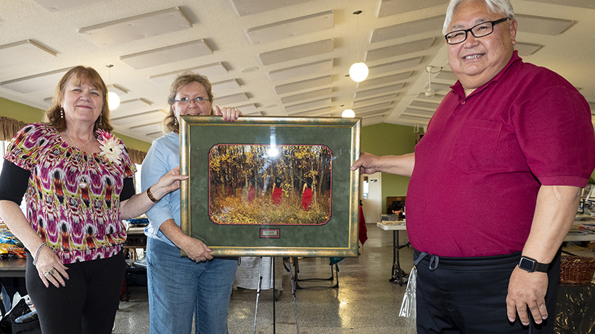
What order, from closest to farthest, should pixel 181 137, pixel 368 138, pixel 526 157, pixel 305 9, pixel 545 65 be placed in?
1. pixel 526 157
2. pixel 181 137
3. pixel 305 9
4. pixel 545 65
5. pixel 368 138

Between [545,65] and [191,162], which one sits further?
[545,65]

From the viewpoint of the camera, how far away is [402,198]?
15.7 metres

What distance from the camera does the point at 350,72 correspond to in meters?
6.34

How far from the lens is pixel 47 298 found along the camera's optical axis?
1338mm

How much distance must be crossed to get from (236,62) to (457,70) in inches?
217

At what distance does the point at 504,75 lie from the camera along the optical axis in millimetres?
1174

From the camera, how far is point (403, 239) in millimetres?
9727

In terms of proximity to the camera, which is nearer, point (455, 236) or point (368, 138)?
point (455, 236)

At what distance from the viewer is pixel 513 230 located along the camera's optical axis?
1110mm

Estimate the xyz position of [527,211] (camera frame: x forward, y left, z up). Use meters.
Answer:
(1.11, -0.69, -0.13)

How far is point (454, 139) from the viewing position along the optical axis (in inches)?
47.9

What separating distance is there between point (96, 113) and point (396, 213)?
19.3 feet

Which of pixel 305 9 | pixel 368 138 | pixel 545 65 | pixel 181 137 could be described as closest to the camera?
pixel 181 137

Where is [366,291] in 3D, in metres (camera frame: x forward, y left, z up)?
(4.53, -0.85, -1.53)

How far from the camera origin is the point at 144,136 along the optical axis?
11297 mm

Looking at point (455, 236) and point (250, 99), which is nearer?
point (455, 236)

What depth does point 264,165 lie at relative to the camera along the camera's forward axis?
5.25 feet

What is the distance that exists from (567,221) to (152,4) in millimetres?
4435

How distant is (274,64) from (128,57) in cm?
255

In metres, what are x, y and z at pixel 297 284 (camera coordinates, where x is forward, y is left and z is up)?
(4.70, 0.00, -1.50)

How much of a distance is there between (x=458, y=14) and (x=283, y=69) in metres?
6.11

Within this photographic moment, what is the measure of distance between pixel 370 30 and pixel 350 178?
17.4 feet
